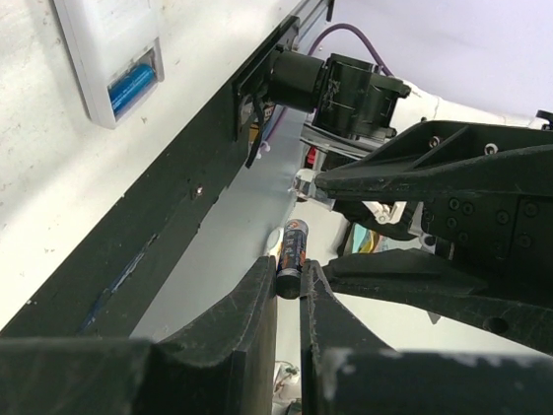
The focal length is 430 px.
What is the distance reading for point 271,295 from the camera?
0.11 m

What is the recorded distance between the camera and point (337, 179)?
172 mm

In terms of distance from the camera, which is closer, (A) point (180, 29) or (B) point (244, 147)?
(A) point (180, 29)

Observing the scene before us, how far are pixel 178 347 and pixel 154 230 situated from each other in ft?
0.94

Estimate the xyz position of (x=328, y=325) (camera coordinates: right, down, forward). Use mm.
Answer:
(11, 24, 85)

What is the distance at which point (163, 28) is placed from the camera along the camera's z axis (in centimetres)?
27.3

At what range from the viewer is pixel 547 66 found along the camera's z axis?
689mm

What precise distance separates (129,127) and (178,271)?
7.62 inches

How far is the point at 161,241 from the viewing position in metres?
0.36

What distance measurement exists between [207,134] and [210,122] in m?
0.01

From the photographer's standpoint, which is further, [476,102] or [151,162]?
[476,102]

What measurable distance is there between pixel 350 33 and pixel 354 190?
2.173ft

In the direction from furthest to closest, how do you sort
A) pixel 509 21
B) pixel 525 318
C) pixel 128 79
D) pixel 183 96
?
pixel 509 21 > pixel 183 96 > pixel 128 79 > pixel 525 318

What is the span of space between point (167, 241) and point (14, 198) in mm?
179

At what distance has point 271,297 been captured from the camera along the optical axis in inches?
4.30

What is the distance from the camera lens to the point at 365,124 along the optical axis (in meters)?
0.45

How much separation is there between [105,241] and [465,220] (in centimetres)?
22.0

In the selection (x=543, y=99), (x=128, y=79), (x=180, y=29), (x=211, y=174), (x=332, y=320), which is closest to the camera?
(x=332, y=320)

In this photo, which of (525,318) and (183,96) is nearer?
(525,318)

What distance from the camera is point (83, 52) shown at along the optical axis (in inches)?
7.80

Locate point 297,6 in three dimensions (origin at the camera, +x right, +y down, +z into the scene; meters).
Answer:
(0.027, -0.255, 0.544)

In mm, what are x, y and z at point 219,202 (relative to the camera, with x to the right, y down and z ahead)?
(-63, -5, 486)

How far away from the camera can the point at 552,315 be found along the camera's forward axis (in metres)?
0.16
